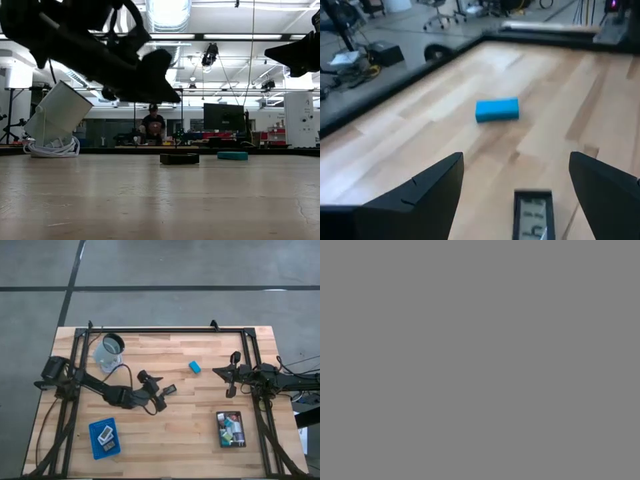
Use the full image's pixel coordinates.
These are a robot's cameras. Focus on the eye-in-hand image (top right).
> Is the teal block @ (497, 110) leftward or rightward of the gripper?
Easy: left.
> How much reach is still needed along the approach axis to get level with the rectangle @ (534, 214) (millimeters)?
About 53 mm along the axis.
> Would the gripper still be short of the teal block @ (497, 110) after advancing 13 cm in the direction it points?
yes
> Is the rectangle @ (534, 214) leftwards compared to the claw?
no
